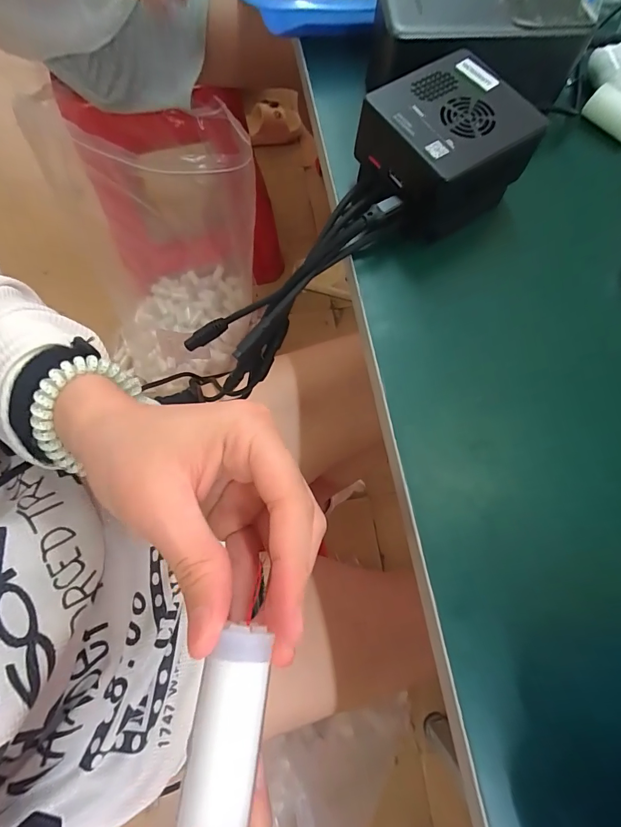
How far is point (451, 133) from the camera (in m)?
0.215
